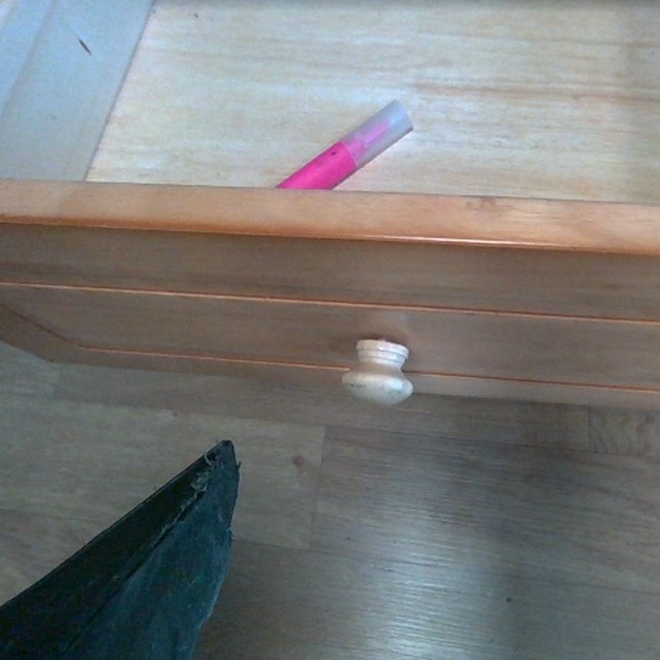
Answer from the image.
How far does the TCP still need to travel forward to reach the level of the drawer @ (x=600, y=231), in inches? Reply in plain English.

The approach depth from the fingertips to the drawer @ (x=600, y=231) is about 1.9 in.

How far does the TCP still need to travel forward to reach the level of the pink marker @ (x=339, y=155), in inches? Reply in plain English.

The approach depth from the fingertips to the pink marker @ (x=339, y=155) is about 7.6 in.

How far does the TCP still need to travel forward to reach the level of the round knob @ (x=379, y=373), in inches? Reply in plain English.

The approach depth from the fingertips to the round knob @ (x=379, y=373) is about 3.3 in.

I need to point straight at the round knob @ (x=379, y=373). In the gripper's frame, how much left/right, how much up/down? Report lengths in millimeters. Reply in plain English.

To center the round knob @ (x=379, y=373) on the tool axis, the gripper moves 20 mm left and 40 mm down.

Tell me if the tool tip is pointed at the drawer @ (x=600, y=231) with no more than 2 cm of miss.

No.

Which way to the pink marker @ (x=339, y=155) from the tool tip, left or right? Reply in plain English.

For alignment with the pink marker @ (x=339, y=155), the direction of travel is left.

